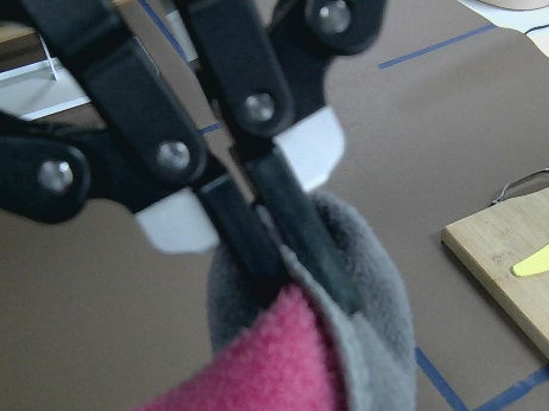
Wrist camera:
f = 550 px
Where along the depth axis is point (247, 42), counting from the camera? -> It's about 10.0 centimetres away.
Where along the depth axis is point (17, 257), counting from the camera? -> It's about 51.2 centimetres away.
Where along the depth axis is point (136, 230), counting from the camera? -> It's about 53.3 centimetres away.
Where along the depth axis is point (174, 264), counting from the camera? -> It's about 50.5 centimetres away.
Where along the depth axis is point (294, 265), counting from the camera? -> It's about 11.9 centimetres away.
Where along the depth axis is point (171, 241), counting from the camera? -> It's about 11.5 centimetres away.
